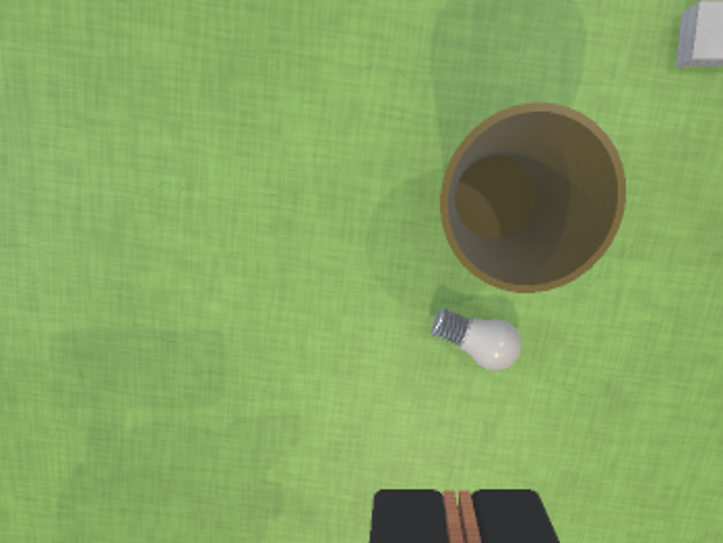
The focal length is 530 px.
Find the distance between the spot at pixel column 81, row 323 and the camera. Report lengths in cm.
31.5 centimetres

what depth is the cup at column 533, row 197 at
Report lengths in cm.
28.1 centimetres

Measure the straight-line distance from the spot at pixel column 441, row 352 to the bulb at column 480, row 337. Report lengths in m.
0.034 metres

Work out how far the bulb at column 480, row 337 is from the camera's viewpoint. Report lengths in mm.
274 millimetres

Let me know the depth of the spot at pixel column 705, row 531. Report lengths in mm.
304 millimetres

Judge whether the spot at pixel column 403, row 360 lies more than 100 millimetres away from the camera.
yes

